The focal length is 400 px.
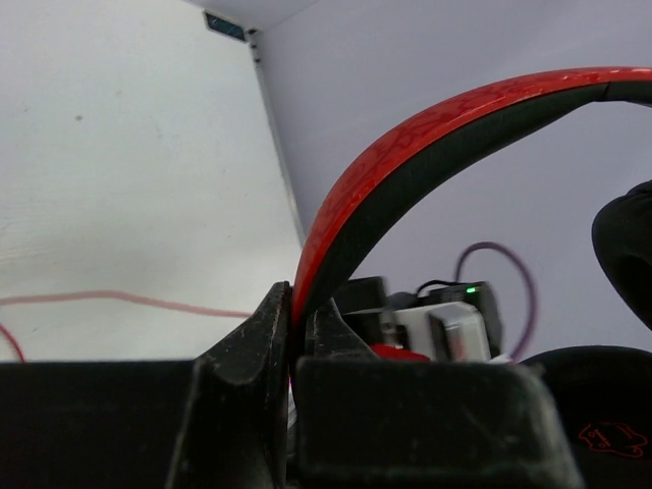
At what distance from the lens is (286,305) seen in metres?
0.118

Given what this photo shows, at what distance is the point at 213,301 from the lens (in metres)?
0.603

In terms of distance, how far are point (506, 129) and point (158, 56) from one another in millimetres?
620

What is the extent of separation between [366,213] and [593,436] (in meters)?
0.122

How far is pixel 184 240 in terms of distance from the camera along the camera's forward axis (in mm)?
578

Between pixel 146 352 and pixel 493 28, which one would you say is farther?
pixel 493 28

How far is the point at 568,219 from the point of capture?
2.119 feet

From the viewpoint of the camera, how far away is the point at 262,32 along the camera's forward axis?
839mm

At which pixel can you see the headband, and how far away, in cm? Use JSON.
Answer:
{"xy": [408, 173], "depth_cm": 10.1}

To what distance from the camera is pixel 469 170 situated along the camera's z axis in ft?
2.319

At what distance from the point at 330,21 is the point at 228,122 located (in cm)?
29.1

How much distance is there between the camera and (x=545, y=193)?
2.148ft

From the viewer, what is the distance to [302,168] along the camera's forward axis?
86.2cm

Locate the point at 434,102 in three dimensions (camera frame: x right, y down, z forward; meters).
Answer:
(0.208, -0.261, 0.711)

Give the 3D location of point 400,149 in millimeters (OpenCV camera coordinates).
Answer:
(21, -25, 102)

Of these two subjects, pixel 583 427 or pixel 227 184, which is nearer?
pixel 583 427

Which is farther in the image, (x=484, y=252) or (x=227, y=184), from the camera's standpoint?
(x=484, y=252)

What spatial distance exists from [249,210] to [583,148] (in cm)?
55.0
